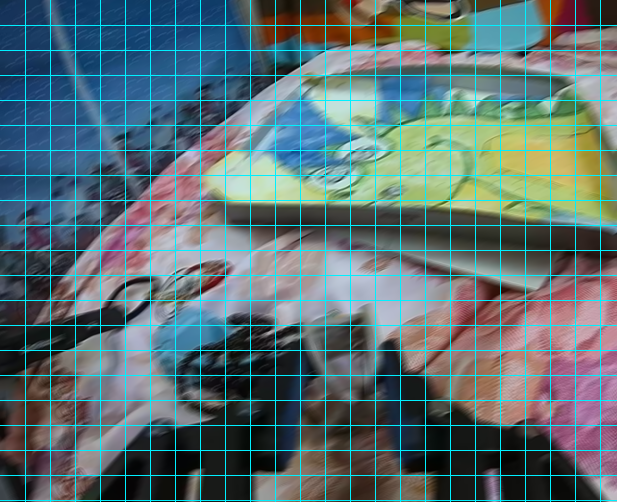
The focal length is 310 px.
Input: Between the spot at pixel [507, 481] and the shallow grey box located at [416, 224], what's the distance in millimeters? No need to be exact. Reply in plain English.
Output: 159 millimetres or so.
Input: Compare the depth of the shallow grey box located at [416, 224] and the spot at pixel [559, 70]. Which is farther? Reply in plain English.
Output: The spot at pixel [559, 70] is the farther one.
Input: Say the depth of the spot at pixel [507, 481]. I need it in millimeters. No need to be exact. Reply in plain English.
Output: Roughly 47 millimetres from the viewpoint.
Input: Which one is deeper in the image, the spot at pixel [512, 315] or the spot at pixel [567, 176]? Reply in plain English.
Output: The spot at pixel [567, 176], I'd say.
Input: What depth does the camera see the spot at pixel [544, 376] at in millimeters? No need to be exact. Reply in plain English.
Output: It's roughly 91 millimetres from the lens.
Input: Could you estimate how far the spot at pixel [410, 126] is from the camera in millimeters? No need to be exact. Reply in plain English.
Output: It's 285 millimetres away.
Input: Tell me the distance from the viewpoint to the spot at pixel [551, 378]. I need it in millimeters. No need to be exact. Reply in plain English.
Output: The camera is 89 millimetres from the spot at pixel [551, 378].
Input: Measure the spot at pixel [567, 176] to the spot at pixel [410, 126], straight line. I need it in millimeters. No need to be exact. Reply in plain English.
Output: That's roughly 165 millimetres.
